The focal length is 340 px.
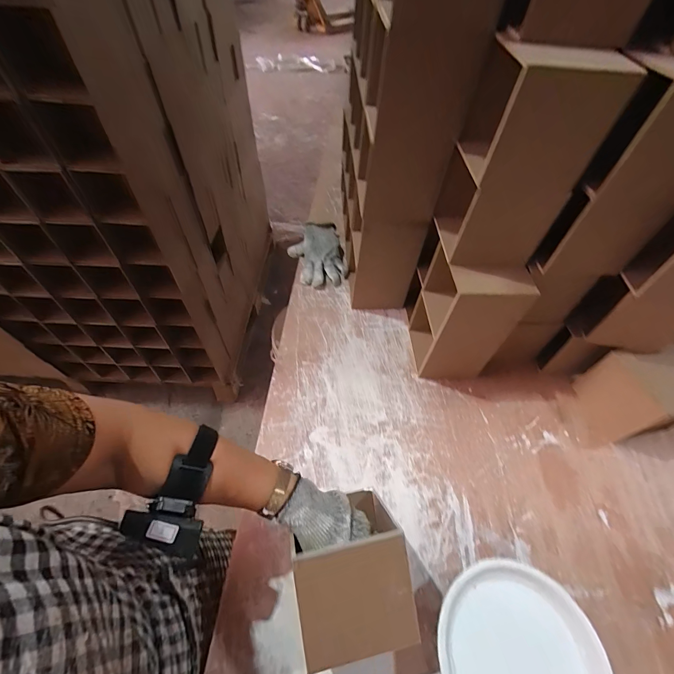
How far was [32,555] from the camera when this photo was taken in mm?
190

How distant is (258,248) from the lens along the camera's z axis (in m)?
1.711

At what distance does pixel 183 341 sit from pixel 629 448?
43.00 inches

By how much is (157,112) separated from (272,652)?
3.142ft

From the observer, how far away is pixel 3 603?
0.161 m

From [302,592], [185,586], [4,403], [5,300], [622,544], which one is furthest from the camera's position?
[5,300]

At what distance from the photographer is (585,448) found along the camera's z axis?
54.6 centimetres

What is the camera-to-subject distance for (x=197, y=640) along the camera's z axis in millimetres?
367

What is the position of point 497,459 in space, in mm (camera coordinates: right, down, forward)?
(250, 191, 530)

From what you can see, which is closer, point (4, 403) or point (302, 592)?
point (4, 403)

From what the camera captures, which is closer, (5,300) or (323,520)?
(323,520)

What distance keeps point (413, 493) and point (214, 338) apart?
859mm

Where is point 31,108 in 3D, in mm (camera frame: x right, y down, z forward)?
(-521, -390, 579)

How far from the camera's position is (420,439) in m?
0.546

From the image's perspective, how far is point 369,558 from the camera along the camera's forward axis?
32.4 centimetres

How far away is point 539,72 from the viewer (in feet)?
0.958

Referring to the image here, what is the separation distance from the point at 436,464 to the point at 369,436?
4.32 inches

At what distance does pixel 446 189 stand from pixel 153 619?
59.8cm

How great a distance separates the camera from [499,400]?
592 mm

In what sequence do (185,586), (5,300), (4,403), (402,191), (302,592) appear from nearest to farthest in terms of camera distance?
1. (4,403)
2. (302,592)
3. (185,586)
4. (402,191)
5. (5,300)

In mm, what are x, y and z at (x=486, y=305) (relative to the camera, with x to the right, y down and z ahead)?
(202, -43, 457)

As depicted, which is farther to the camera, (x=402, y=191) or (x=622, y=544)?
(x=402, y=191)

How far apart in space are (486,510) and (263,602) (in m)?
0.322
